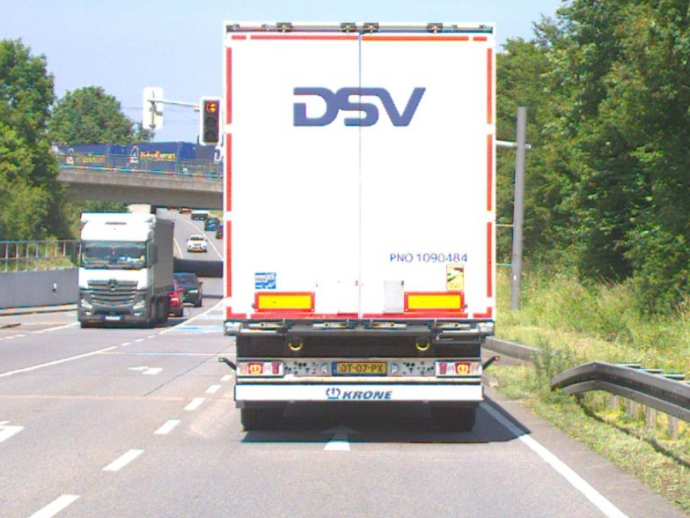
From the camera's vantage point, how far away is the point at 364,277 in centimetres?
2832

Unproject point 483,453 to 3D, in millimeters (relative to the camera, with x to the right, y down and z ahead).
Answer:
(1241, 1732, 27026)

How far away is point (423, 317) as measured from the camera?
27.9 meters

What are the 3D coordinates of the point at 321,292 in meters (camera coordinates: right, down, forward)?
(-0.21, 0.31, 28.11)

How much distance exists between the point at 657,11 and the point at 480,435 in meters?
30.0

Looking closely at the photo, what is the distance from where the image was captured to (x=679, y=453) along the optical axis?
1037 inches

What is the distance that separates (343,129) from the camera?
27957mm

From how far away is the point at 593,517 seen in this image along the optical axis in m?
19.8

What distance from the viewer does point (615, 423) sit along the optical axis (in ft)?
104

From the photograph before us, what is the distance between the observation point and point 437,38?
27981 millimetres

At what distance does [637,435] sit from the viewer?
96.1 feet

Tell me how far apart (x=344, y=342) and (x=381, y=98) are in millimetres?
4232

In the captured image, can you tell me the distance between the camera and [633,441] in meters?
28.1

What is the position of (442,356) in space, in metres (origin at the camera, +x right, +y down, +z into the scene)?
(0.96, 0.96, 29.92)
